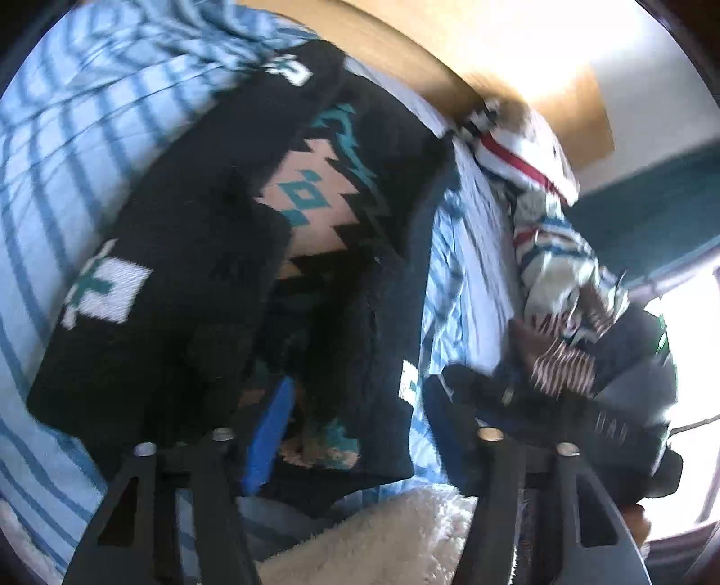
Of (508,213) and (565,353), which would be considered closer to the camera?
(565,353)

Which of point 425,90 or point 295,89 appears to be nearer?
point 295,89

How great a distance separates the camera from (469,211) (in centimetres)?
46.2

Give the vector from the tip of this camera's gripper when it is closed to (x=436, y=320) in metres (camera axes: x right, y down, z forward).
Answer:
(0.098, -0.014, 0.198)

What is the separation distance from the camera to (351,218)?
27.6cm

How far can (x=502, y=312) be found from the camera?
0.451 meters

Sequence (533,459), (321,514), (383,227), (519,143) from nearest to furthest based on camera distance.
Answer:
(533,459) → (321,514) → (383,227) → (519,143)

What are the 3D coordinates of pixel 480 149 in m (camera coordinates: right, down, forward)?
(0.298, -0.368, 0.539)

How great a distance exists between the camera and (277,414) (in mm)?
95

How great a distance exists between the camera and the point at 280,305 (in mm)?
207

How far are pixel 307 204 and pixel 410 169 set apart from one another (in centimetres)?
17.2

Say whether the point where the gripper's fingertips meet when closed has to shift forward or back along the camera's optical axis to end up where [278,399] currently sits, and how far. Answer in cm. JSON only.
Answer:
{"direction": "back", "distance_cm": 3.3}

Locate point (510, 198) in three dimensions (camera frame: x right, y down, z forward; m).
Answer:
(0.389, -0.265, 0.584)

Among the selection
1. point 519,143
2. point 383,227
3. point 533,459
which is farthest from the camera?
point 519,143

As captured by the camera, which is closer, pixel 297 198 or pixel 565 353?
pixel 297 198

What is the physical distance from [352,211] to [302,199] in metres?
0.056

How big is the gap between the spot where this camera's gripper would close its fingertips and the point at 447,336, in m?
0.237

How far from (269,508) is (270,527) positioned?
0.019m

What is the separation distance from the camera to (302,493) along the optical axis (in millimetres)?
171

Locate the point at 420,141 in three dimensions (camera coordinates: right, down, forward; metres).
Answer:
(0.097, -0.244, 0.359)

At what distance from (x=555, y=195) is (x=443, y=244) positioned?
0.468 meters

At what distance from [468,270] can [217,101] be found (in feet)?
1.346

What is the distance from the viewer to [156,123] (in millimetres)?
168

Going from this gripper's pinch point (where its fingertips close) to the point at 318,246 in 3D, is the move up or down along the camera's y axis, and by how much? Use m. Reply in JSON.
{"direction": "up", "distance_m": 0.086}

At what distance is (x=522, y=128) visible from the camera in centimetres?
45.2

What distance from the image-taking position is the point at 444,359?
1.068 ft

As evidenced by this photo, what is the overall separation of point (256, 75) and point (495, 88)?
1.827 ft
